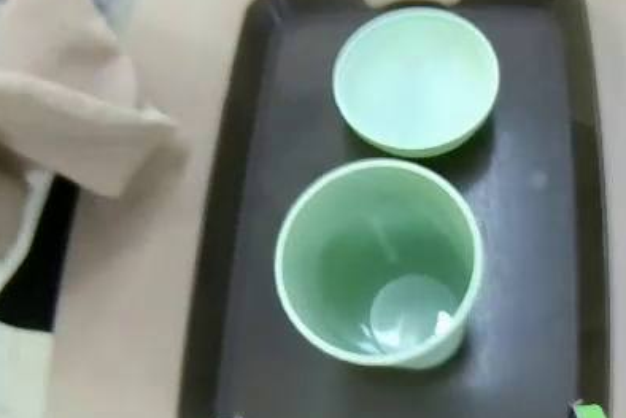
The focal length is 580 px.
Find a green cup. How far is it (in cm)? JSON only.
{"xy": [378, 253], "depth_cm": 34.1}
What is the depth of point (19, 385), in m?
1.422
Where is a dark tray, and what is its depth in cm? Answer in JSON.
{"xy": [485, 415], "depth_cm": 36.2}
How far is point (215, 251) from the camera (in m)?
0.415
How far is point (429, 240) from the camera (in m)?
0.320
